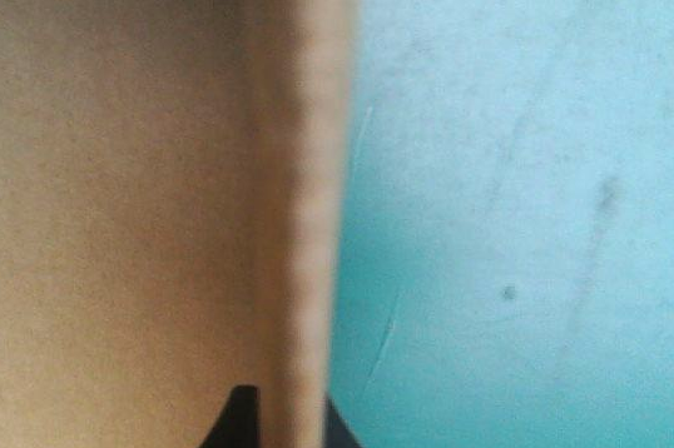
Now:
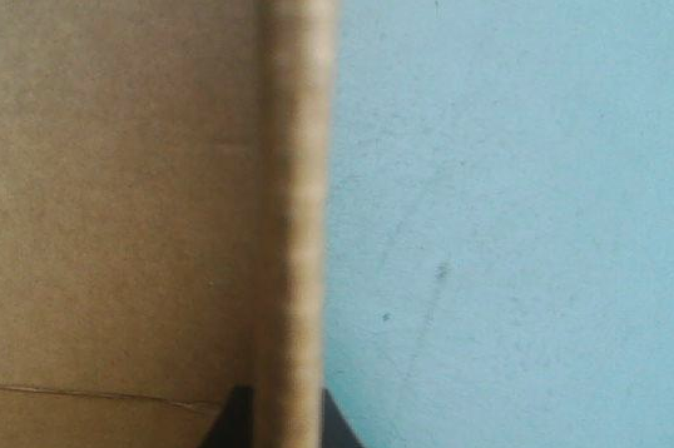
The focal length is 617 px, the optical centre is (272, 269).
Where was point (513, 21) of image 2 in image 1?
out of view
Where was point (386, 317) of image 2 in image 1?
[508, 292]
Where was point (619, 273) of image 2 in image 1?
out of view
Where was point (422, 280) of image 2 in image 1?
[571, 218]
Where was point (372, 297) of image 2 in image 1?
[480, 261]
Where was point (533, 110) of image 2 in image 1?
out of view
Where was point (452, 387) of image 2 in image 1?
[633, 386]
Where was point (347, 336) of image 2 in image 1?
[443, 332]
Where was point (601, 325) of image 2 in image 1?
out of view
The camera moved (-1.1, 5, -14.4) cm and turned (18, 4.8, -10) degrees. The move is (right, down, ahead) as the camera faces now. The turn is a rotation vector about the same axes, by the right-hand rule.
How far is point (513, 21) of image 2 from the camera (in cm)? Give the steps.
In image 1: out of view, so can't triangulate
Depth by eye ≈ 33.5 cm
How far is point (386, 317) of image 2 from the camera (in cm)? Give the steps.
In image 1: (508, 292)
Lens distortion: small
Corrected for the turn = (508, 292) rotated by (-18, -4.8, 10) degrees = (440, 530)
Disparity in y = 530 − 317 = 213 px
Pixels from centre = 530 − 269 = 261 px
Depth = (focal length × move down − pixels from centre × move ahead) ÷ disparity = (617 × 5 − 261 × (-14.4)) ÷ 213 = (3085 − (-3758.4)) ÷ 213 = 6843.4 ÷ 213 = 32.1 cm
